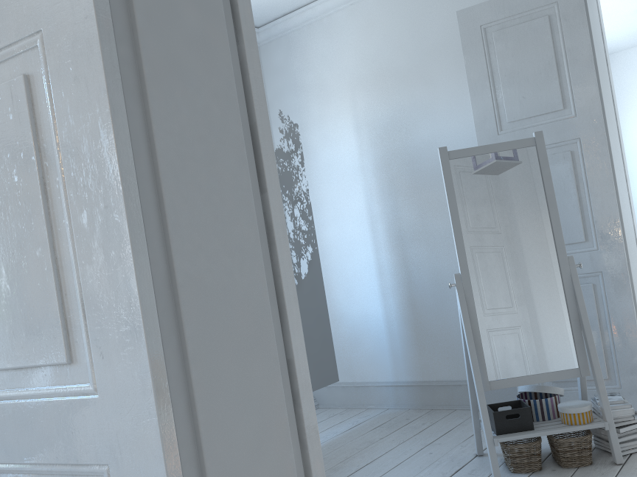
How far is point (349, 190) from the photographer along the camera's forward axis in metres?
4.53

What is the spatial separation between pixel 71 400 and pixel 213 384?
0.77 feet

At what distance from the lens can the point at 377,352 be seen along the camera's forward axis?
14.6 ft

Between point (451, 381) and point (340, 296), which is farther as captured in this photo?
point (340, 296)

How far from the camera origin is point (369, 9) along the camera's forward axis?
433 centimetres

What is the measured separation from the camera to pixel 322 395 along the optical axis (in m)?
4.76

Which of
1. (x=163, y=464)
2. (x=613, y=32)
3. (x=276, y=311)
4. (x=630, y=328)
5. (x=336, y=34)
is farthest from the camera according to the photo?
(x=613, y=32)

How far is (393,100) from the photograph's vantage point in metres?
4.27

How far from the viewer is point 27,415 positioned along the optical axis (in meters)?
1.14

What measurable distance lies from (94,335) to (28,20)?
0.53m

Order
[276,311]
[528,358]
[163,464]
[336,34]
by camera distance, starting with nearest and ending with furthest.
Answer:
[163,464] → [276,311] → [528,358] → [336,34]

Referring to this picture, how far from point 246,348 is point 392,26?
350 centimetres

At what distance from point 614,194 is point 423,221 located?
118cm

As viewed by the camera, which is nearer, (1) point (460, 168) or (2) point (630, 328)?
(1) point (460, 168)

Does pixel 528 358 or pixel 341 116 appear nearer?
pixel 528 358

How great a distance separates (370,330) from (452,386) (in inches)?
27.2

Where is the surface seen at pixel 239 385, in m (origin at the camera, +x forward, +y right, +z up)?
(1.14, -0.14, -0.26)

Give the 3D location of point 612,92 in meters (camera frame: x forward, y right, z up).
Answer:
(3.68, 1.65, 0.82)

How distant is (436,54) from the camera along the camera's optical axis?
13.3 ft

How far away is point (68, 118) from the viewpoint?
1.06 metres

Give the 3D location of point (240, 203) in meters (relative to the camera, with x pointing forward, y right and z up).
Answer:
(1.21, -0.14, 0.06)

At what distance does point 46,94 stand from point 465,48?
306cm

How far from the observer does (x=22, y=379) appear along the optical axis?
45.5 inches
